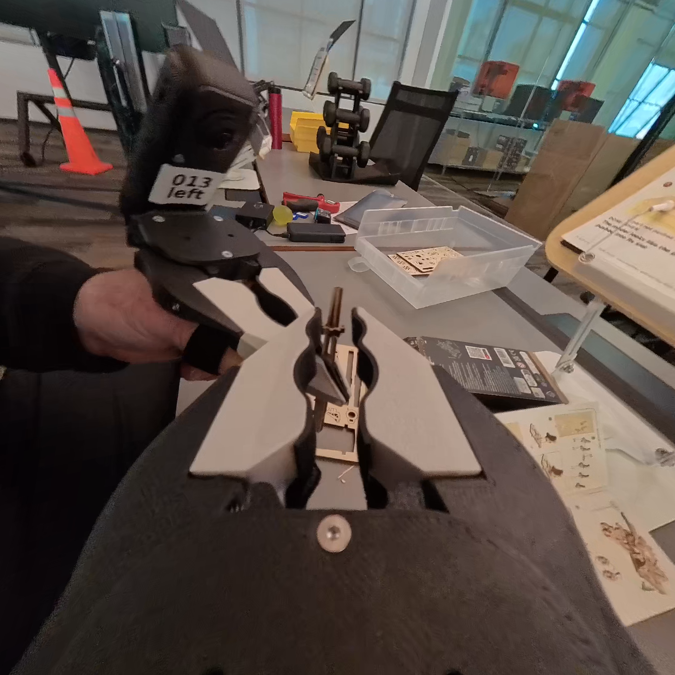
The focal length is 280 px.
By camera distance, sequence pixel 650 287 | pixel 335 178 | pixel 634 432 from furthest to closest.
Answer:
pixel 335 178, pixel 634 432, pixel 650 287

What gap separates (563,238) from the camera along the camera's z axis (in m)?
0.333

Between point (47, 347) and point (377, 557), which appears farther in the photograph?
point (47, 347)

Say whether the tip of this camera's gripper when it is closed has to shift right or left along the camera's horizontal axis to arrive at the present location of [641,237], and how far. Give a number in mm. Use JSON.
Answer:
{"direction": "right", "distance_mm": 311}

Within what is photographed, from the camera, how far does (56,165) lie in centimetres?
265.2

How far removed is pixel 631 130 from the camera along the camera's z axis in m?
4.073

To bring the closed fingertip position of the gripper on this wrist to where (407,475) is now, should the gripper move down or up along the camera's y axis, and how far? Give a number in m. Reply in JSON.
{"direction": "down", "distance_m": 0.047}

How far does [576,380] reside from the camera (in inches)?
16.16

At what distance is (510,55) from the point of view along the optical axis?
4.082 m

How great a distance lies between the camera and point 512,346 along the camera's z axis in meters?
0.460

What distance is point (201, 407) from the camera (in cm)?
7.8

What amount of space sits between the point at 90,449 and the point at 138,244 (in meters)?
0.218

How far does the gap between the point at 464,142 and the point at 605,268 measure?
17.836 feet

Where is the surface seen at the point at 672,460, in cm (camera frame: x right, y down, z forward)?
(35.4, 13.0, 29.9)

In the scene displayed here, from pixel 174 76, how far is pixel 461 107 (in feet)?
18.727

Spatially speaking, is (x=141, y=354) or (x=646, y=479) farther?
(x=646, y=479)

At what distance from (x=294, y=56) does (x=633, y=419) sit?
5.256m

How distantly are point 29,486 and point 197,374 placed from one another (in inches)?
7.09

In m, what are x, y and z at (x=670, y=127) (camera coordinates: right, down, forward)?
(4.081, -2.574, 3.470)

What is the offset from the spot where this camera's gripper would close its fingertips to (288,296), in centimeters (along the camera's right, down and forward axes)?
(-3.2, -1.2, 3.0)

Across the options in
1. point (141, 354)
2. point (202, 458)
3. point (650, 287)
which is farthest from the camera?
point (650, 287)

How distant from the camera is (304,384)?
0.341 ft

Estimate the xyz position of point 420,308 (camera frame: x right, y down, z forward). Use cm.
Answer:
(14.8, -5.2, 50.4)

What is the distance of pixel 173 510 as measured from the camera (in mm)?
56

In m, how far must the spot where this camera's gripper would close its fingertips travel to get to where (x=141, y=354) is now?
0.155

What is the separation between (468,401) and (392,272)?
17.99 inches

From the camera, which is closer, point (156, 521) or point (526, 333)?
point (156, 521)
